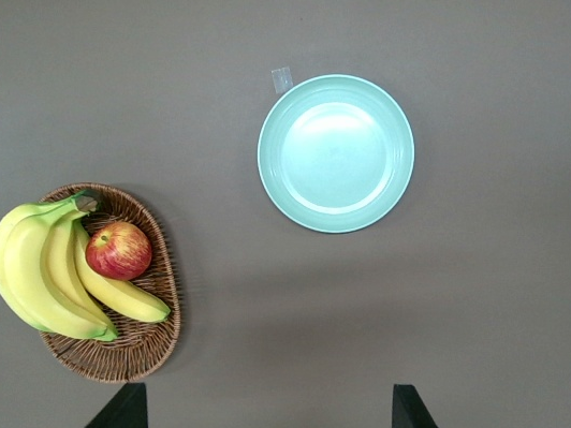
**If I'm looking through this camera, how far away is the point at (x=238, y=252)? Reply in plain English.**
Depth: 575 mm.

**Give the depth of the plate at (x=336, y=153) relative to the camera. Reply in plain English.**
It's roughly 549 mm from the lens.

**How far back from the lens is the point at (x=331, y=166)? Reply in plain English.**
Roughly 551 mm.

